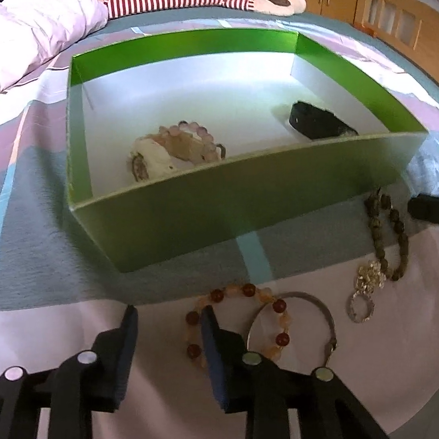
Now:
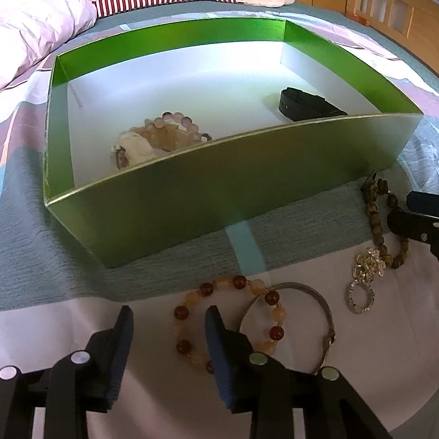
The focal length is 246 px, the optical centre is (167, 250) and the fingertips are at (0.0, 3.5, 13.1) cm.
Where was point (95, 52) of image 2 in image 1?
[110, 55]
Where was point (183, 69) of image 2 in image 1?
[195, 76]
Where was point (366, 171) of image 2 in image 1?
[370, 187]
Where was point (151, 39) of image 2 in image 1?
[166, 46]
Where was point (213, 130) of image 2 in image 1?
[227, 140]
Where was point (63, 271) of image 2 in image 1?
[75, 273]
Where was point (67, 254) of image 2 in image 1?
[80, 257]
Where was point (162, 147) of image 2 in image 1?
[176, 155]
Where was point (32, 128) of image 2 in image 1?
[44, 128]
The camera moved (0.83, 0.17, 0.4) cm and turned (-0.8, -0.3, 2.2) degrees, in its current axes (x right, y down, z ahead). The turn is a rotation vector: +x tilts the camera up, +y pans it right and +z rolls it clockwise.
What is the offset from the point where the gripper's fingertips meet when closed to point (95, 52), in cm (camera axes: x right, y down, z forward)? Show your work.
Match in image 1: (110, 55)
Lens distortion: too large to triangulate
Depth by eye ≈ 17.2 cm
Right of the camera ≈ -6.9 cm
Down from the camera ≈ -19.0 cm
Offset = (right, down, depth) − fingertips = (-6.9, -19.0, 17.2) − (0.0, 3.5, 13.1) = (-6.9, -22.5, 4.1) cm
Between the fingers? no
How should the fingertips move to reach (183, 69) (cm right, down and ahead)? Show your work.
Match in image 1: (195, 76)
Lens distortion: too large to triangulate
Depth by eye ≈ 21.7 cm
Right of the camera ≈ 1.7 cm
Down from the camera ≈ -19.9 cm
Offset = (right, down, depth) − fingertips = (1.7, -19.9, 21.7) − (0.0, 3.5, 13.1) = (1.7, -23.4, 8.6) cm
Between the fingers? no
